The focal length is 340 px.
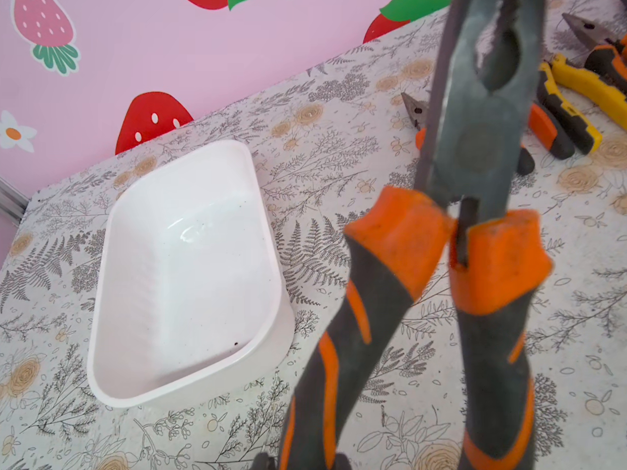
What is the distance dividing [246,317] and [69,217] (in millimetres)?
368

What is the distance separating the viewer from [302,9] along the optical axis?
499mm

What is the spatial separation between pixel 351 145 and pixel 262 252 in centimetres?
14.8

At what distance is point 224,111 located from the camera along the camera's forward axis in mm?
527

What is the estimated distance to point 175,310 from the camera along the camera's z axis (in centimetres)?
32.6

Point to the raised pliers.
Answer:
[479, 137]

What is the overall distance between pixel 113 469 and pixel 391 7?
599 mm

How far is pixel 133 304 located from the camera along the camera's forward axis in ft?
1.024

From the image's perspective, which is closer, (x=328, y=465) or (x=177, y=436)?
(x=328, y=465)

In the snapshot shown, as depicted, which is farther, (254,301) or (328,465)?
(254,301)

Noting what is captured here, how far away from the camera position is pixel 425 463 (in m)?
0.194

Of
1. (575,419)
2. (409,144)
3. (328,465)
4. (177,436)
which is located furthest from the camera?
(409,144)

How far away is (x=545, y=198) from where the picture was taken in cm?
27.0

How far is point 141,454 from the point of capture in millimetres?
255

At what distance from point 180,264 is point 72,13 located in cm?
35.3

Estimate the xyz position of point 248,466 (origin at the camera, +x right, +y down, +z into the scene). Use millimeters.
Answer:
(-46, 153, 225)

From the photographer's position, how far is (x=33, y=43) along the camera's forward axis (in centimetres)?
47.4

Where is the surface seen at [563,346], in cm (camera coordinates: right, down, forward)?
(15.7, 6.6, 20.8)
